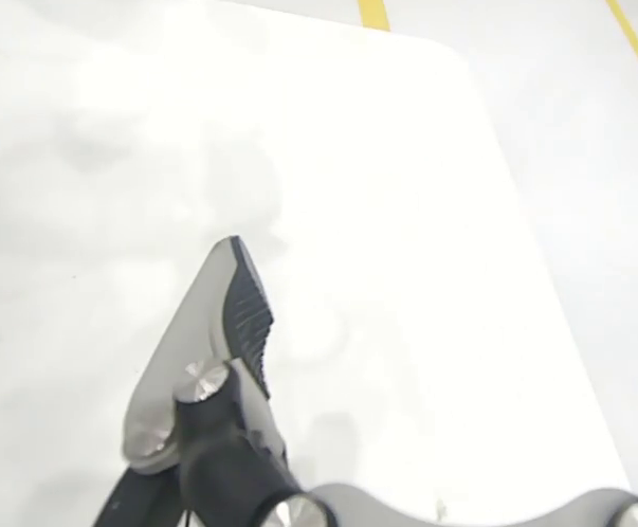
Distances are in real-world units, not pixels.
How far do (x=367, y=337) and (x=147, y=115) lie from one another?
265 mm

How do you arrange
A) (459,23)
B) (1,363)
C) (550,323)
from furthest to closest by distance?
(459,23) → (550,323) → (1,363)

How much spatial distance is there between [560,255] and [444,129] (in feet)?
3.345

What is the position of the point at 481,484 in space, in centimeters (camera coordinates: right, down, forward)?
(13.0, 17.5, 37.4)

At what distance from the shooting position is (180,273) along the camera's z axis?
0.406m

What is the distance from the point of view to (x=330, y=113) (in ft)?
1.645

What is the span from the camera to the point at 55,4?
48.9 centimetres

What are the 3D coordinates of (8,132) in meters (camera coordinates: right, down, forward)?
(-0.212, -0.101, 0.429)

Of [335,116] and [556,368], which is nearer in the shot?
[556,368]

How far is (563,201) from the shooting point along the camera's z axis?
1.443 metres

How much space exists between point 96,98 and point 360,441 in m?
0.350

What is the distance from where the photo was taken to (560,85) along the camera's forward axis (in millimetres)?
1730

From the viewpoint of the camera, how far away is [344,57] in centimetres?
54.1

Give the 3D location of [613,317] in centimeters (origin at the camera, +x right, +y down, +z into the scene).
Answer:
(88.5, 18.0, 127.3)

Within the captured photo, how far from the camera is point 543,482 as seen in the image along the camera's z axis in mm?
380

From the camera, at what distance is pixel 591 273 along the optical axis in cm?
133.0

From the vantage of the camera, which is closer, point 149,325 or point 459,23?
point 149,325

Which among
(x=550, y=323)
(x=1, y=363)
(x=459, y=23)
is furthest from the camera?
(x=459, y=23)

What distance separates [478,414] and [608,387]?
1039 mm

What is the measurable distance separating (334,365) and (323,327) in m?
0.032

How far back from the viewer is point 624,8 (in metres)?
2.168

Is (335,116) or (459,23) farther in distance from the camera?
(459,23)

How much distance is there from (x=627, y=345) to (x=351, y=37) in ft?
4.028
